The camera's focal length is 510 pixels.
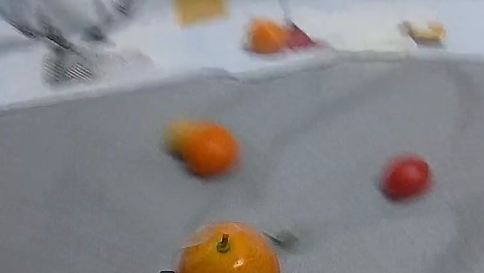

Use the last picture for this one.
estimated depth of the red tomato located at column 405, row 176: 12.3in.
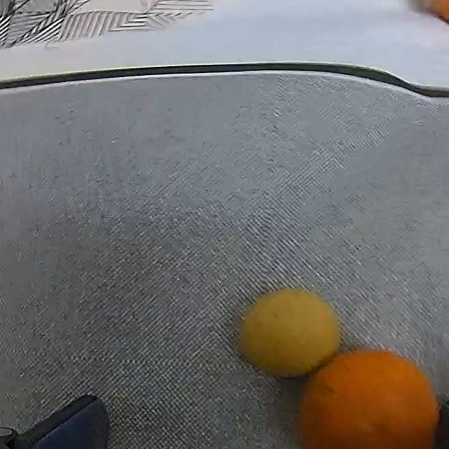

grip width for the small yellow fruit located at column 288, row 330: 1.2in.
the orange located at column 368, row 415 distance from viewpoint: 4.8in.
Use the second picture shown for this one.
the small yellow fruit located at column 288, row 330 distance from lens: 5.3in.
